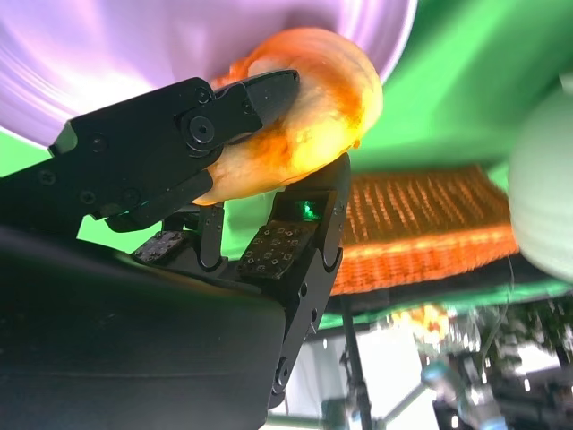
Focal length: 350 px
Operator: Tell which is farther away: the spot at pixel [364, 311] or the spot at pixel [496, 345].
Robot: the spot at pixel [496, 345]
Operator: Which has the larger distance to the camera, the spot at pixel [113, 188] or the spot at pixel [488, 39]?
Robot: the spot at pixel [488, 39]
Operator: Find the distance between the spot at pixel [369, 245] and the spot at pixel [113, 188]. Measure in centimeters.
Robot: around 23.5 cm
Operator: hey which is further back, the spot at pixel [17, 210] or the spot at pixel [369, 245]
Robot: the spot at pixel [369, 245]
Operator: What depth would a depth sensor at the camera report for the spot at pixel [431, 51] (centimeters)?
Robot: around 19.7 cm
Operator: Distance, the spot at pixel [364, 311] to the spot at pixel [431, 51] (centimeters)?
Robot: around 77.7 cm
